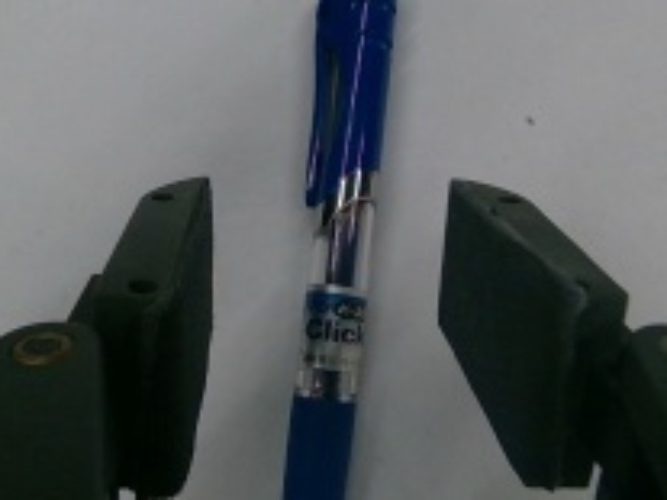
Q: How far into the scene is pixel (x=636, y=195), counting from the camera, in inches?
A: 5.5
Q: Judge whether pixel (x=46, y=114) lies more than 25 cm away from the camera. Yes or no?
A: no
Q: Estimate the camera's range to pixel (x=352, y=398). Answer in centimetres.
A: 13.1
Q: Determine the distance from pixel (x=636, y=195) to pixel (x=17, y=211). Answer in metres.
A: 0.129
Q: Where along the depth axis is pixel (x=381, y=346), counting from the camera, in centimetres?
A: 13.9
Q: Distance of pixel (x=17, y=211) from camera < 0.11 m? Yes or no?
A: no
